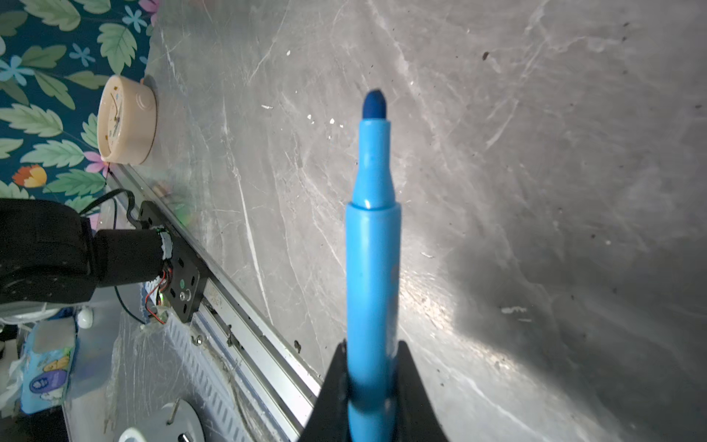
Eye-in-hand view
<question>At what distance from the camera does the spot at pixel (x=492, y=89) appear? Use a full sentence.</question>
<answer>The estimated depth of the spot at pixel (x=492, y=89) from the camera is 5.7 inches.</answer>
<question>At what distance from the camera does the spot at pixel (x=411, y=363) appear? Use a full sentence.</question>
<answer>The estimated depth of the spot at pixel (x=411, y=363) from the camera is 2.8 inches.</answer>
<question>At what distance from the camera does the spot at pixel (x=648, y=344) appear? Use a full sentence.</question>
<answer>The estimated depth of the spot at pixel (x=648, y=344) from the camera is 4.2 inches.</answer>
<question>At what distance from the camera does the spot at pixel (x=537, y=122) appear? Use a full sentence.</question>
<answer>The estimated depth of the spot at pixel (x=537, y=122) from the camera is 5.2 inches.</answer>
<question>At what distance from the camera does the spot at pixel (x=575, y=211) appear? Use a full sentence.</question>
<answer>The estimated depth of the spot at pixel (x=575, y=211) from the camera is 4.8 inches.</answer>
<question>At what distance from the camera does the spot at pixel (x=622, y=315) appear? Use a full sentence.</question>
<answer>The estimated depth of the spot at pixel (x=622, y=315) from the camera is 4.4 inches.</answer>
